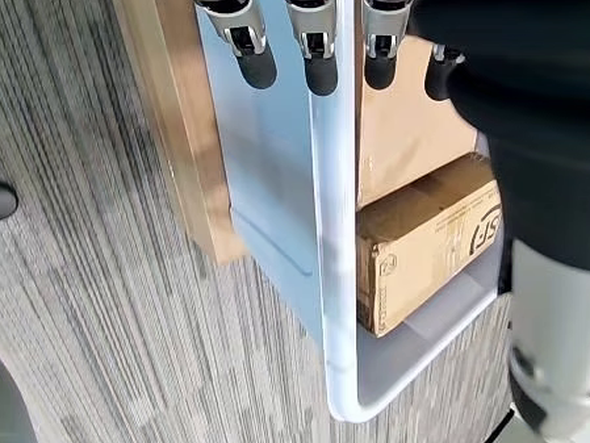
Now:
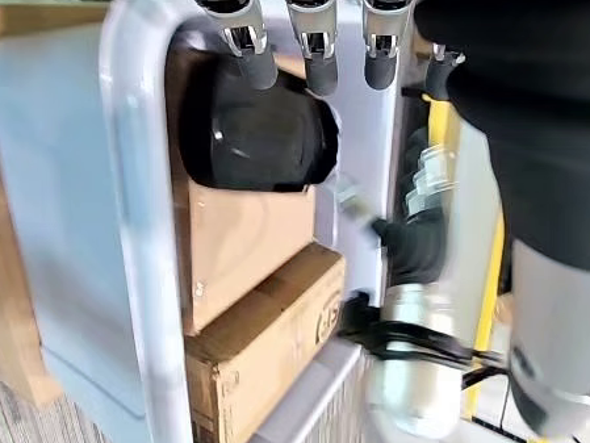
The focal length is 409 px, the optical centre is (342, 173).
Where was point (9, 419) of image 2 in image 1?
[198, 275]
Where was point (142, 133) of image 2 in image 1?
out of view
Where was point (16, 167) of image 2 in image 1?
[212, 39]
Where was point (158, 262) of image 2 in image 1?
[345, 106]
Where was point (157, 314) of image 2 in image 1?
[339, 163]
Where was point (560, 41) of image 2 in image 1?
on the gripper
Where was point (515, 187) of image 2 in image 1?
on the gripper
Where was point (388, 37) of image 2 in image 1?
on the gripper
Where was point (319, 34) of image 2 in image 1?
on the gripper
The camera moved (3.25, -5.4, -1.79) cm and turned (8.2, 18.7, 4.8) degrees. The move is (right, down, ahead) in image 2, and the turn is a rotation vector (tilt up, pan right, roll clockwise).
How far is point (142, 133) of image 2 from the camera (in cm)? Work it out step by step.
In image 1: out of view, so can't triangulate
Estimated depth ≈ 21.3 cm
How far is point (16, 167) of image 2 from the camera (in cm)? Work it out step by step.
In image 1: (212, 39)
Lens distortion: small
Corrected for the turn = (212, 39) rotated by (-8.2, -18.7, -4.8) degrees = (39, 102)
Disparity in y = 102 - 167 = -65 px
Pixels from centre = 102 - 173 = -71 px
Depth = (focal length * move down - pixels from centre * move ahead) / disparity = (409 * (-5.4) - (-71) * (-1.79)) / (-65) = (-2208.6 - 127.09) / (-65) = -2335.69 / (-65) = 35.9 cm
